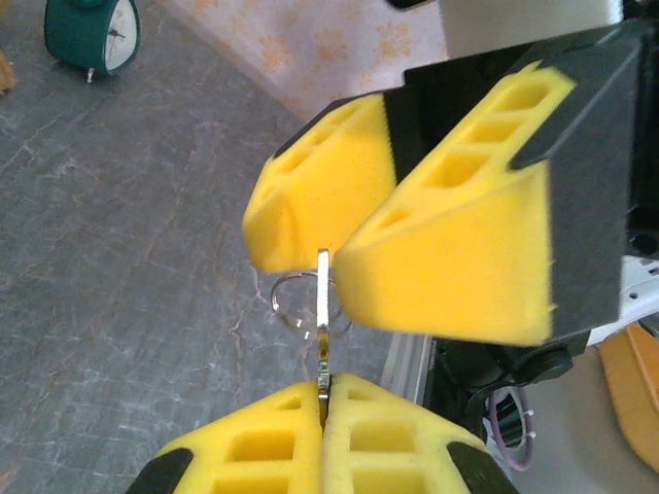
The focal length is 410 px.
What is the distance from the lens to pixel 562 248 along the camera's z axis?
69mm

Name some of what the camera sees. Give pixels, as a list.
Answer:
- small silver key (323,298)

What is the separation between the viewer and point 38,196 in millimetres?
300

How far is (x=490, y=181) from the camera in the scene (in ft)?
0.218

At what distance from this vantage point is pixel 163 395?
26.5 cm

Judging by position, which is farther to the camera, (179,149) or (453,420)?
(179,149)

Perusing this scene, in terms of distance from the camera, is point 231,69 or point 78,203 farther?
point 231,69

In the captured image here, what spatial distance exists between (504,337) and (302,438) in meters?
0.040

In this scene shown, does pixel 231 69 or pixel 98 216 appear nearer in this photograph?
pixel 98 216

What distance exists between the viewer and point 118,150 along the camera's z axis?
0.373 metres

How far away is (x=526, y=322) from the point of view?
71 millimetres

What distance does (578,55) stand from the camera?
0.281 ft

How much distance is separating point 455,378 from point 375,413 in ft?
1.191

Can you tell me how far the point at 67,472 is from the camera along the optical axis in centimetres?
21.4

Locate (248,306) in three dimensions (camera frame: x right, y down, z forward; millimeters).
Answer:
(-65, 50, 348)

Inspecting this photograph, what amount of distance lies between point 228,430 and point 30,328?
242 millimetres

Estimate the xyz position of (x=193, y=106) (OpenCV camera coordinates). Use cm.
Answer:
(-15.7, -16.9, 48.1)

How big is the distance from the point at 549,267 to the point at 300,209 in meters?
0.065
